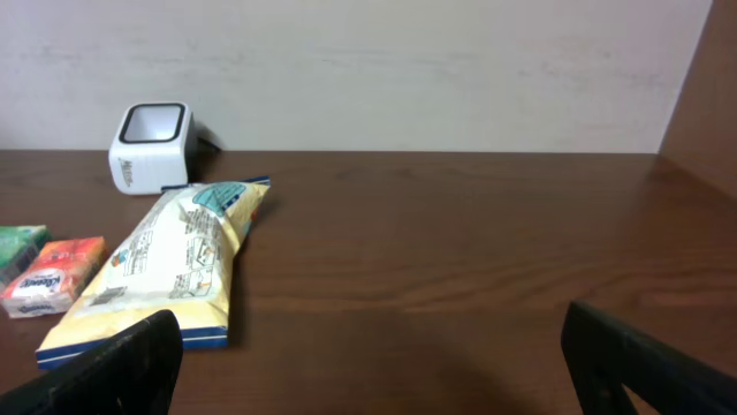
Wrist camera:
### Measuring horizontal pixel position from the image's left edge, is the green packet at (x=24, y=240) nearer to that edge than the white printed packet at (x=167, y=270)?
Yes.

### To keep a napkin apart from the white printed packet at (x=167, y=270), which side of the photo, left or right, should it be placed on?
Right.

### If this photo were mirrored left to right, would the green packet at (x=24, y=240) end up on the left half?
No.

